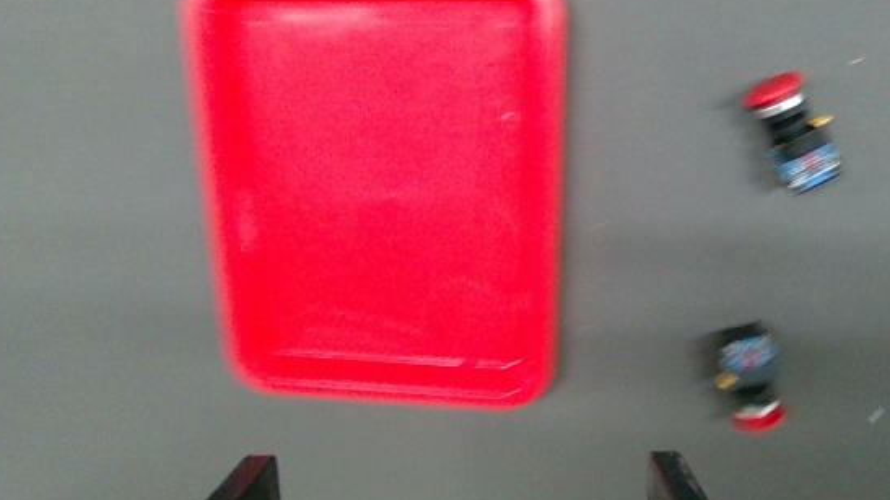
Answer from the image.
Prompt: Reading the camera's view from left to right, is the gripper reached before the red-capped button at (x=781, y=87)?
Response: Yes

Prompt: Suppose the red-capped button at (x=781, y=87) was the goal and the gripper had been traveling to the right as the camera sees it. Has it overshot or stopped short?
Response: Stopped short

